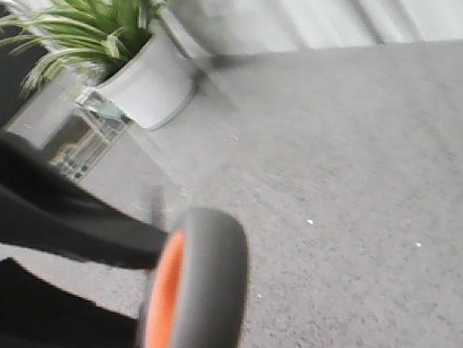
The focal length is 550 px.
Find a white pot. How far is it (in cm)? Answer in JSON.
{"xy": [153, 86], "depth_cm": 104.2}
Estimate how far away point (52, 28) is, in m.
1.030
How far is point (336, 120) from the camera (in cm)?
68.3
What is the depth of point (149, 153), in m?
1.035
